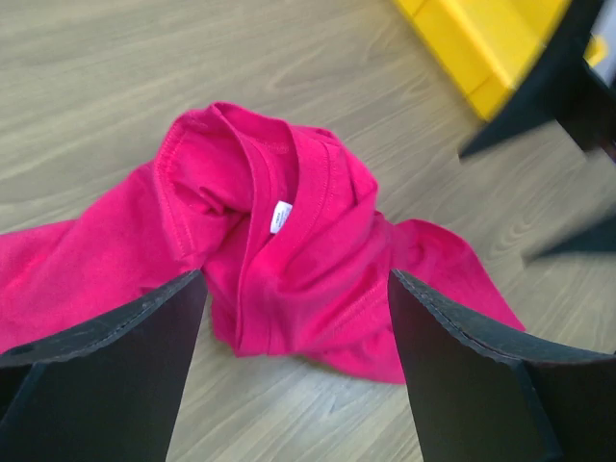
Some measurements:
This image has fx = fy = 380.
(1) left or right: which way does the yellow tray at pixel 475,43 go to reach the cloth at pixel 300,289?
Solution: left
(2) State whether the white label appears to the right or left of the fingertips in the image.
Solution: left
(3) If the robot picked up the cloth at pixel 300,289 and carried it to the yellow tray at pixel 475,43, would that object end up farther from the camera or closer to it than where it started?
Solution: farther
(4) If the gripper picked up the yellow tray at pixel 475,43, would it bring it closer to the camera or farther from the camera to place it at the white label?
Solution: closer
